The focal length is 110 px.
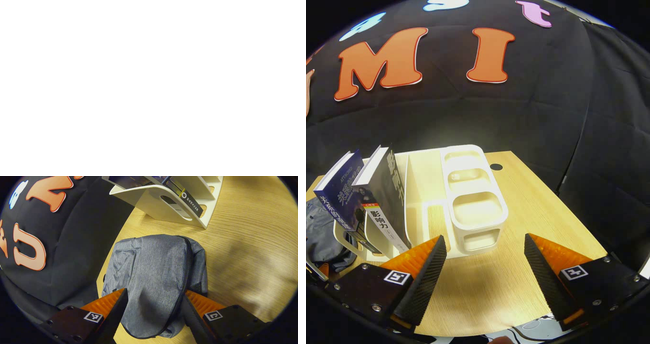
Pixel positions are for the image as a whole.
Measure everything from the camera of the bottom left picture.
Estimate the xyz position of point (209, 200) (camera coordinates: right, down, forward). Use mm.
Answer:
(147, -156, 180)

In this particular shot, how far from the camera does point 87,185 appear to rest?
32.7 centimetres

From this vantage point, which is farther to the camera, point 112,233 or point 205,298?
point 112,233

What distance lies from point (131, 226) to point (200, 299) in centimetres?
47.6

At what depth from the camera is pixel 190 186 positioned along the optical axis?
0.163m

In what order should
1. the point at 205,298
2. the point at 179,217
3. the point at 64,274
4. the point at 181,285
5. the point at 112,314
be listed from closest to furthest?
the point at 112,314, the point at 205,298, the point at 181,285, the point at 179,217, the point at 64,274

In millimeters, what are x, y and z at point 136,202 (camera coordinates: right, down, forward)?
(-32, -164, 222)

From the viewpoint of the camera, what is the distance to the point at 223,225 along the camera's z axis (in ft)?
0.522

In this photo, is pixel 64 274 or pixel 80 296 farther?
pixel 80 296

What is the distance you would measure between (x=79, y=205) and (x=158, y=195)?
485 mm

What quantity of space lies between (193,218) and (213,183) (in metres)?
0.176

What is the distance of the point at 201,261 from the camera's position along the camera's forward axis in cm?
16.1

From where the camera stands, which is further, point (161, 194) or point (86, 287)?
point (86, 287)

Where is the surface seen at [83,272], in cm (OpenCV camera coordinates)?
(-43.9, 11.2, 59.6)

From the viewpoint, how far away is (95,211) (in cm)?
45.1

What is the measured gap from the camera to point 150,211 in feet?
0.870

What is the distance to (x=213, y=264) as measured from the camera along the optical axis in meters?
0.166

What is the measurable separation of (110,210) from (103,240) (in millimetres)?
204

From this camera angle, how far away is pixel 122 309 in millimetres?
124

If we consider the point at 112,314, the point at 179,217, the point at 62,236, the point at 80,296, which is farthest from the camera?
the point at 80,296

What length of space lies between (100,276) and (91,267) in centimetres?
8.9

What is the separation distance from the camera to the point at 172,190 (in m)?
0.139

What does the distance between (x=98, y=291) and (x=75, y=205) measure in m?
0.597
